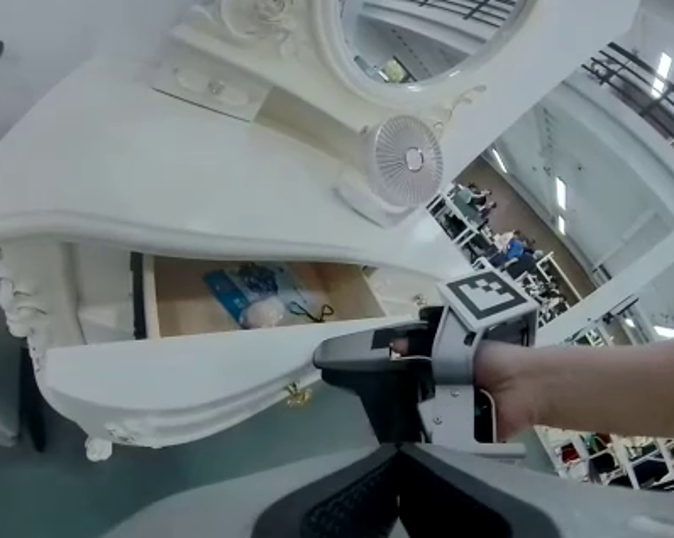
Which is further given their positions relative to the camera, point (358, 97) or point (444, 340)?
point (358, 97)

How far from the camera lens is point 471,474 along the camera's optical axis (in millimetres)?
57

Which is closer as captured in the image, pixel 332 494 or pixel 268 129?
pixel 332 494

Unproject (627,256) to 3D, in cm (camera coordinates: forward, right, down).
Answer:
(230.9, 416.4, -44.4)

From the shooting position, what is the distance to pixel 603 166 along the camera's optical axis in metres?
2.012

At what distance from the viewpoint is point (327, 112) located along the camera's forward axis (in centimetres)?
47.8

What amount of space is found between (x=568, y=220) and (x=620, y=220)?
4.420ft

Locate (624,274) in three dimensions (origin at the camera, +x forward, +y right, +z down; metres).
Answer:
(1.350, 2.401, -0.087)

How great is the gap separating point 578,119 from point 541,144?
4.666ft

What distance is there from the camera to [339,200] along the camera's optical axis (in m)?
0.430

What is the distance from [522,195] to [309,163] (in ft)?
16.619

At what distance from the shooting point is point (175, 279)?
1.053 ft

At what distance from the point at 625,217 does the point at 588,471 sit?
3.201 m

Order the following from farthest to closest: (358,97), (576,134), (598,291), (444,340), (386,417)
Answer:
(576,134)
(598,291)
(358,97)
(386,417)
(444,340)

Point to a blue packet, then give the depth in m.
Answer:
(246, 295), 0.370 m

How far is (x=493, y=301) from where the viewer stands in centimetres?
16.7

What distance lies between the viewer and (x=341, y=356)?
0.678 ft

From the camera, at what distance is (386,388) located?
0.605ft
